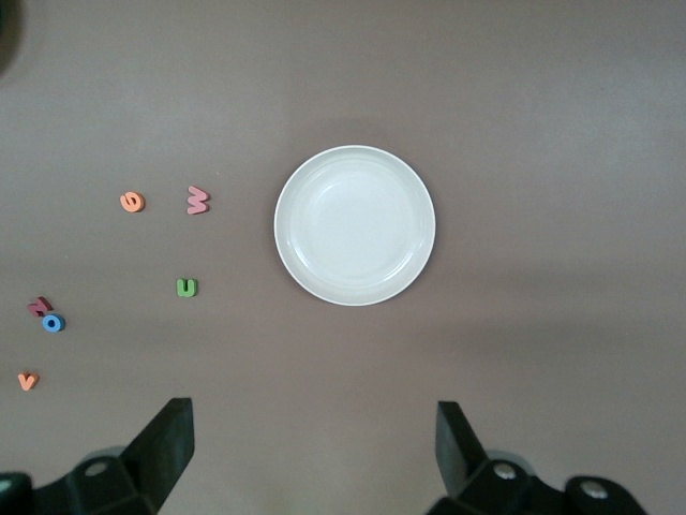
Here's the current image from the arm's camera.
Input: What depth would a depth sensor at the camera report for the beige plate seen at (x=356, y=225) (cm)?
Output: Close to 52.9cm.
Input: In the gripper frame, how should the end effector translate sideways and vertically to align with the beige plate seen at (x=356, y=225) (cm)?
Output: You'd move 2.8cm right and 5.9cm up.
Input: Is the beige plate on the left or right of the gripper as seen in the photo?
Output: Pretty sure it's right.
